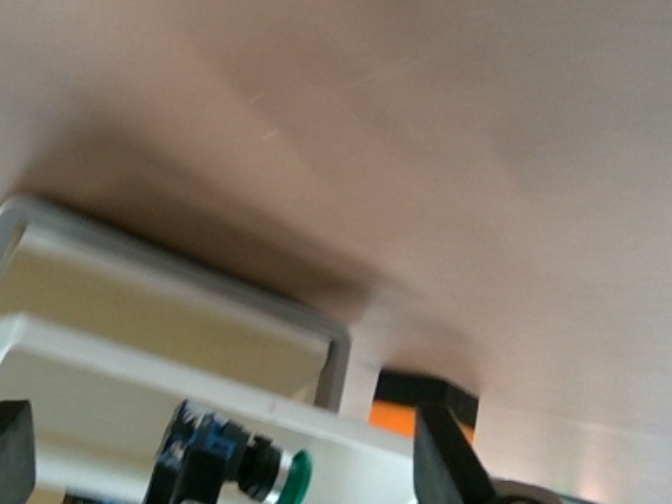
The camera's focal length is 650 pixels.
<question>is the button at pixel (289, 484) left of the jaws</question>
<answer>no</answer>
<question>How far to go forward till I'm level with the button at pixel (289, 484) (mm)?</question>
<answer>143</answer>
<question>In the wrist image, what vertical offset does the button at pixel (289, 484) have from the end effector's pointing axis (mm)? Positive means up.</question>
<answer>-92</answer>
